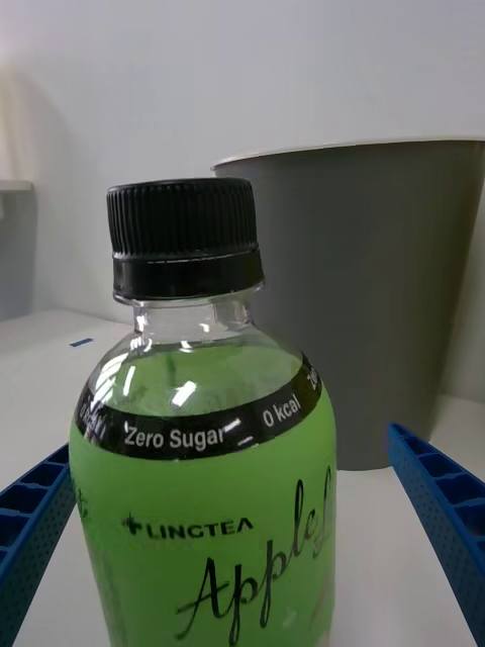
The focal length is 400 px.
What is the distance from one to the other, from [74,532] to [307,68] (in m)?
0.44

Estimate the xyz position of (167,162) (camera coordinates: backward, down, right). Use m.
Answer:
(-0.524, -0.215, -0.098)

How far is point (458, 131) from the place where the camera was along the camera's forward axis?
12.74 inches

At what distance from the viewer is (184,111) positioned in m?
0.48

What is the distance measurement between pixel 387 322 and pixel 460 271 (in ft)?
0.22

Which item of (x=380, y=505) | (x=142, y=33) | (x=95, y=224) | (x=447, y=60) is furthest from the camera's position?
(x=95, y=224)

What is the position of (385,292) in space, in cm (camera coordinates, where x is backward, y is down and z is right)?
(-24.9, -2.0, 9.1)

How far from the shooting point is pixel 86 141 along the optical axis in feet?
2.01

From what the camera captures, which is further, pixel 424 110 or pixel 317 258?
pixel 424 110

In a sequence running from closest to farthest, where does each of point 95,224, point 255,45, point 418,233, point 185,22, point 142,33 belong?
point 418,233, point 255,45, point 185,22, point 142,33, point 95,224

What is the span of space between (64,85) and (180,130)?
25.4 centimetres

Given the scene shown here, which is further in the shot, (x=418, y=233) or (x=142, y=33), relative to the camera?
(x=142, y=33)

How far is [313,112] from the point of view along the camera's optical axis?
39.0cm

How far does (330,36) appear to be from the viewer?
36.4 centimetres

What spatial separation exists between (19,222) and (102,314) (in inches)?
10.46

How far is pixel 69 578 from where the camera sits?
0.23 m

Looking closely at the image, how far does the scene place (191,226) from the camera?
0.291ft

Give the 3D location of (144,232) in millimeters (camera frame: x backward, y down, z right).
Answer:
(-90, -21, -22)

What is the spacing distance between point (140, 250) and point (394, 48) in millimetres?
367

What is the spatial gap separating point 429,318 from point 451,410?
15.2 cm

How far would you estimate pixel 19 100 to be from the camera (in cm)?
67.5

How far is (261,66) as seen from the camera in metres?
0.41

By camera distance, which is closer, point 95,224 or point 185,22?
point 185,22
